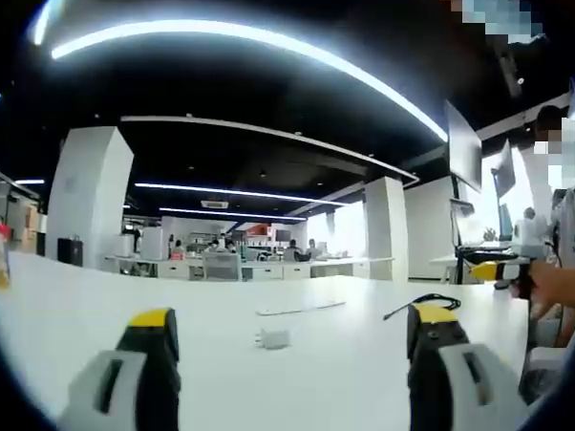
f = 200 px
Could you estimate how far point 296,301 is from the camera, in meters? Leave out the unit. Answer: 0.667
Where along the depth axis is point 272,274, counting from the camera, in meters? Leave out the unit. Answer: 2.499
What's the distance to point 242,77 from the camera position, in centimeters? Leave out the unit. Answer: 193.6
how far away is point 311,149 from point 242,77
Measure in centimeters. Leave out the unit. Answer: 197.8
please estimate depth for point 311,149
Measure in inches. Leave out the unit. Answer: 141.7
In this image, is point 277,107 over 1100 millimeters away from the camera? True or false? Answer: True.
